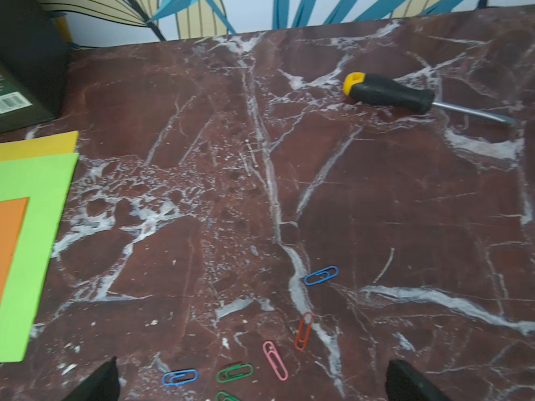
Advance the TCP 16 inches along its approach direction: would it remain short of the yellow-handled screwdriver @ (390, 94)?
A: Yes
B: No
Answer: B
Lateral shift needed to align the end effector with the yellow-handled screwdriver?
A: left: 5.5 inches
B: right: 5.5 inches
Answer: B
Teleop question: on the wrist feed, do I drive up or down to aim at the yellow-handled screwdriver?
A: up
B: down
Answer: A
